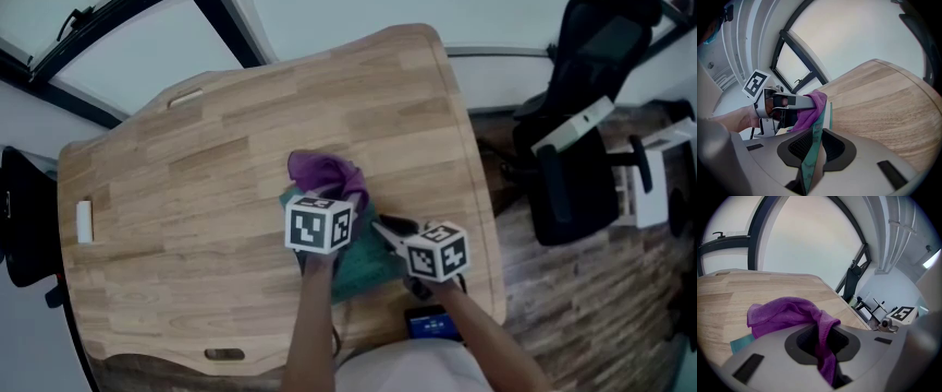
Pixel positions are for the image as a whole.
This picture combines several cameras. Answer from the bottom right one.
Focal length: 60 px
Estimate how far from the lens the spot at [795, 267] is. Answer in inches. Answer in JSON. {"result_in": 26.5}
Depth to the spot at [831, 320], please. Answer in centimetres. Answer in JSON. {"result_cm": 8.4}
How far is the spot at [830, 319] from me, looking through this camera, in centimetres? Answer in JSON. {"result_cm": 8.8}
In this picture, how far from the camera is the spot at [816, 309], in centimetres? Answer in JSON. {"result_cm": 10.3}
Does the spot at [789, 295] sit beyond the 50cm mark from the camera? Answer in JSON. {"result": false}
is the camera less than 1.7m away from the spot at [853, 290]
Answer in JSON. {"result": true}
